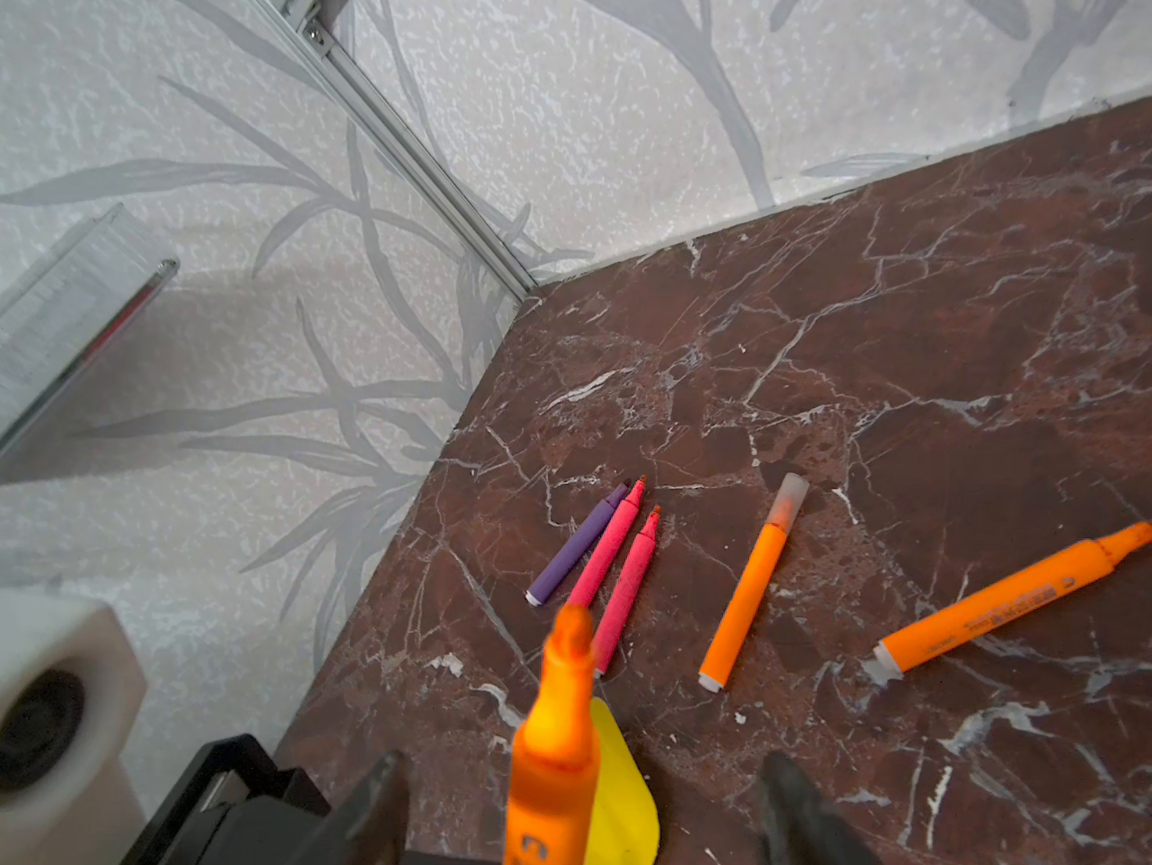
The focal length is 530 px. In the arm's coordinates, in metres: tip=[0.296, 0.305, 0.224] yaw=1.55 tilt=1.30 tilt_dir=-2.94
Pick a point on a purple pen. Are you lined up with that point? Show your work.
Purple pen: at (577, 540)
Spot straight below the gripper: (569, 775)
Error right in the image ~ -0.144 m
Error up in the image ~ 0.228 m
Image right, in the arm's axes = (cos(yaw), sin(yaw)) = (cos(1.55), sin(1.55)) = (0.021, 1.000)
Image up, in the arm's axes = (-sin(yaw), cos(yaw)) = (-1.000, 0.021)
Move = error right * image right + error up * image up = -0.144 * (0.021, 1.000) + 0.228 * (-1.000, 0.021) = (-0.231, -0.139) m
New position = tip + move = (0.296, 0.305) + (-0.231, -0.139) = (0.065, 0.166) m
Distance to move = sqrt((-0.231)**2 + (-0.139)**2) = 0.270 m
Lined up (within 0.02 m)? 0.270 >= 0.02, so no
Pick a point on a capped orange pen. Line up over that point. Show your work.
Capped orange pen: at (746, 593)
Spot straight below the gripper: (569, 775)
Error right in the image ~ -0.022 m (measured parallel to the ground, though from here the point appears right of the landing spot)
Error up in the image ~ 0.138 m
Image right, in the arm's axes = (cos(yaw), sin(yaw)) = (cos(1.55), sin(1.55)) = (0.021, 1.000)
Image up, in the arm's axes = (-sin(yaw), cos(yaw)) = (-1.000, 0.021)
Move = error right * image right + error up * image up = -0.022 * (0.021, 1.000) + 0.138 * (-1.000, 0.021) = (-0.138, -0.019) m
New position = tip + move = (0.296, 0.305) + (-0.138, -0.019) = (0.158, 0.286) m
Distance to move = sqrt((-0.138)**2 + (-0.019)**2) = 0.139 m
Already lined up (within 0.02 m)? 0.139 >= 0.02, so no
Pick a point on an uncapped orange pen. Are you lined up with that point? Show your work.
Uncapped orange pen: at (1014, 597)
Spot straight below the gripper: (569, 775)
Error right in the image ~ 0.093 m
Error up in the image ~ 0.094 m
Image right, in the arm's axes = (cos(yaw), sin(yaw)) = (cos(1.55), sin(1.55)) = (0.021, 1.000)
Image up, in the arm's axes = (-sin(yaw), cos(yaw)) = (-1.000, 0.021)
Move = error right * image right + error up * image up = 0.093 * (0.021, 1.000) + 0.094 * (-1.000, 0.021) = (-0.092, 0.095) m
New position = tip + move = (0.296, 0.305) + (-0.092, 0.095) = (0.204, 0.400) m
Distance to move = sqrt((-0.092)**2 + 0.095**2) = 0.132 m
Lined up (within 0.02 m)? 0.132 >= 0.02, so no
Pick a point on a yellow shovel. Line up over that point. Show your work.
Yellow shovel: at (621, 804)
Spot straight below the gripper: (569, 775)
Error right in the image ~ -0.119 m (measured parallel to the ground, though from here the point appears right of the landing spot)
Error up in the image ~ 0.050 m (measured parallel to the ground, though from here the point appears below the landing spot)
Image right, in the arm's axes = (cos(yaw), sin(yaw)) = (cos(1.55), sin(1.55)) = (0.021, 1.000)
Image up, in the arm's axes = (-sin(yaw), cos(yaw)) = (-1.000, 0.021)
Move = error right * image right + error up * image up = -0.119 * (0.021, 1.000) + 0.050 * (-1.000, 0.021) = (-0.052, -0.118) m
New position = tip + move = (0.296, 0.305) + (-0.052, -0.118) = (0.244, 0.187) m
Distance to move = sqrt((-0.052)**2 + (-0.118)**2) = 0.129 m
Already lined up (within 0.02 m)? 0.129 >= 0.02, so no
